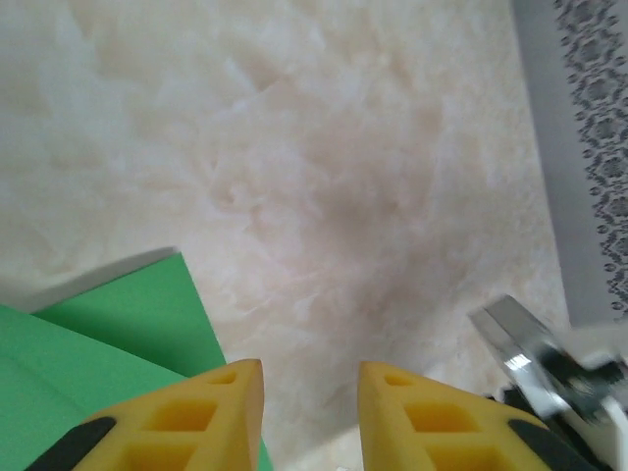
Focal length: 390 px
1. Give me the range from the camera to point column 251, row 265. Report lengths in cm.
21.9 cm
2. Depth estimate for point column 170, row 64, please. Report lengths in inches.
8.0 in
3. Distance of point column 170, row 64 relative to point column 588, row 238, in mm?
652 mm
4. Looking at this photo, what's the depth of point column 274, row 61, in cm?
25.0 cm
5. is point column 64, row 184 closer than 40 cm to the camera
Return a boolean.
True
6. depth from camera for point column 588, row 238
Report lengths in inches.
23.5 in
